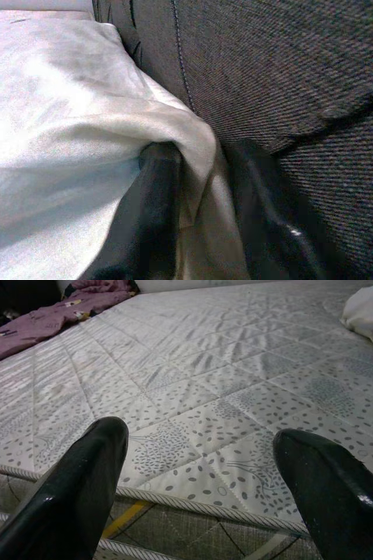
distance camera pixel (328, 203)
Reply in plain English.
The distance between the lens and pixel (328, 203) is 7 cm.
How much distance separates the camera from the headboard located at (279, 65)? Reply in plain English.
The headboard located at (279, 65) has a depth from the camera of 7 cm.
Quick one: pixel (82, 75) nearer the lens than pixel (125, 203)? Answer yes or no.
no
